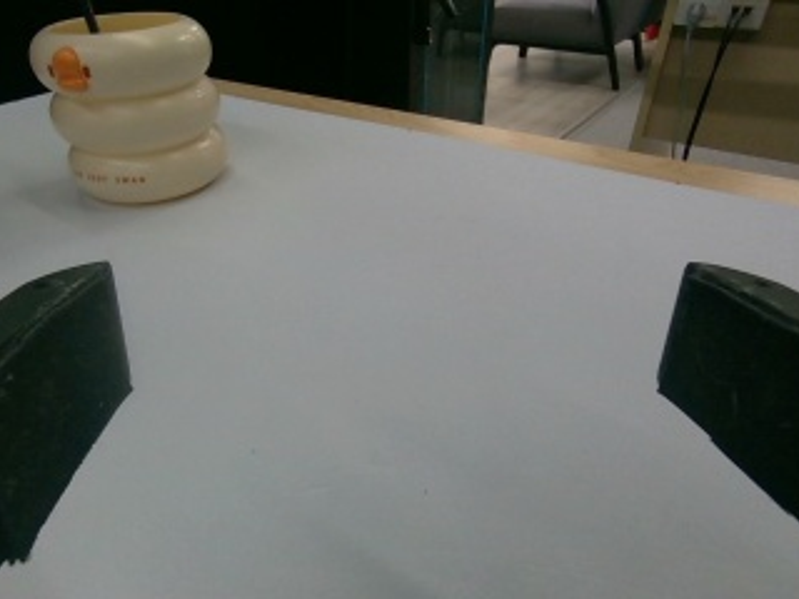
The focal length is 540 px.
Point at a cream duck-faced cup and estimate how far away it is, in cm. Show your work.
Location: (123, 73)
Edges: (54, 119), (217, 95)
Size in pixels = √((217 − 54)² + (119 − 95)²) = 165 px
True size ≈ 9.6 cm
Distance from the camera = focal length × true size / size in pixels = 540 × 9.6 / 165 = 31.4 cm
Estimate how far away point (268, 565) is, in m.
0.151
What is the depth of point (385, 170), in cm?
37.8
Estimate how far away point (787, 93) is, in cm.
119.1
